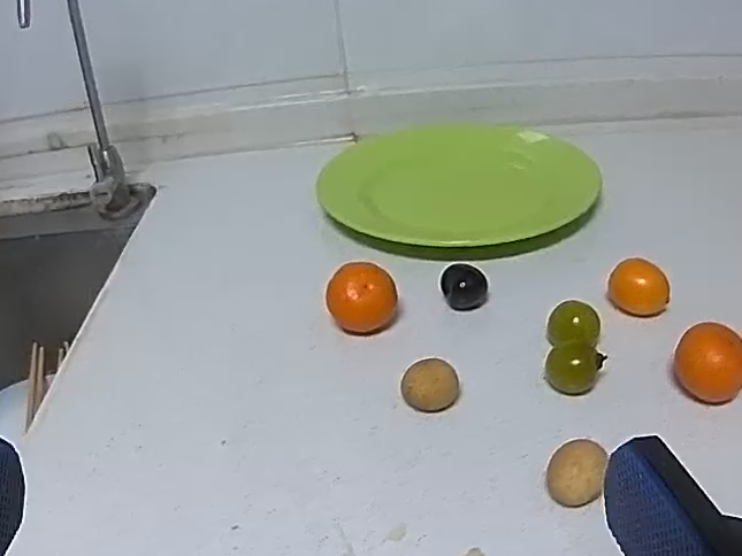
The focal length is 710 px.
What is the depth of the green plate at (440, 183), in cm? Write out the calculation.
Physical size ≈ 21.6 cm
Edge pixels: (316, 186), (601, 186)
Size in the image = 601 - 316 = 285 px
Distance = focal length · physical size / size in the image = 710 · 21.6 / 285 = 53.8 cm
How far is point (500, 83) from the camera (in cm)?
65.0
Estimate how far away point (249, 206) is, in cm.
57.5
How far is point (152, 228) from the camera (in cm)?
56.2
